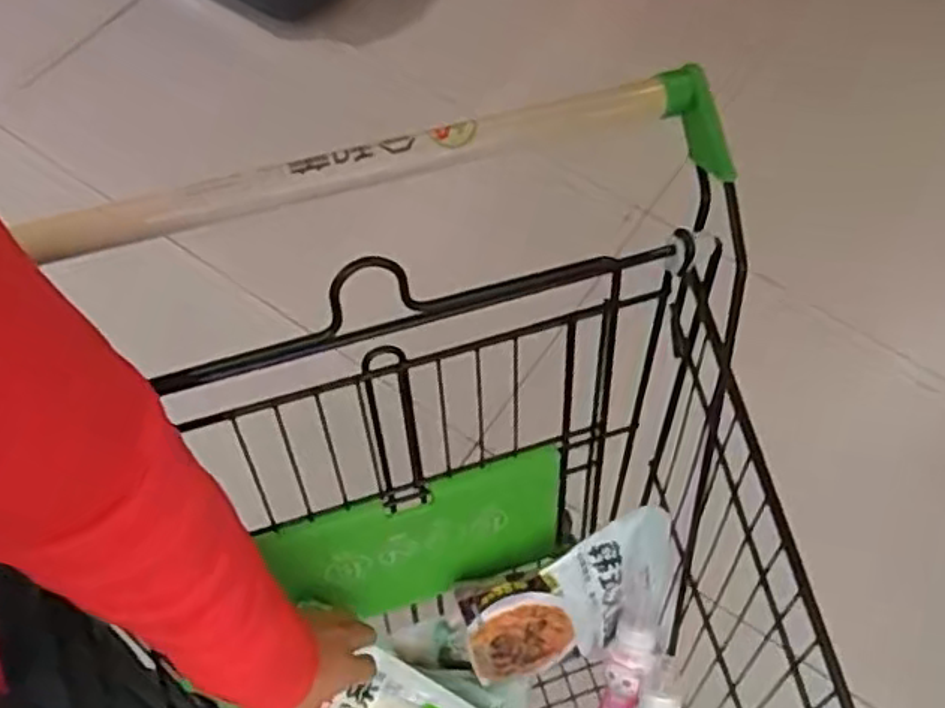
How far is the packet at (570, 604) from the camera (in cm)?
78.6
